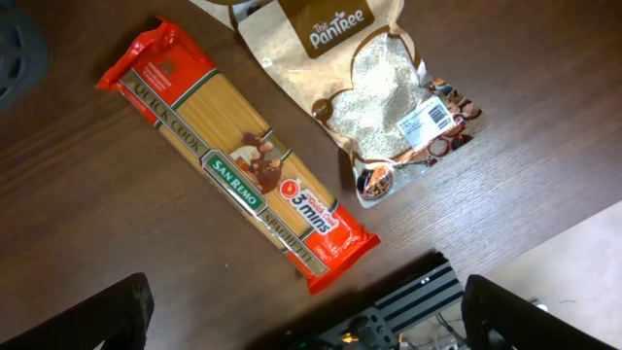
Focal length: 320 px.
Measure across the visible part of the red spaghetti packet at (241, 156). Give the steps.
Real size ≈ 31.0 cm
Endpoints: (129, 48), (353, 264)
Apparent size = √((353 - 129)² + (264 - 48)²) = 311 px
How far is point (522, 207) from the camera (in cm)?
38.3
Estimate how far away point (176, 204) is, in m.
0.348
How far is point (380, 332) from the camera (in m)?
0.376
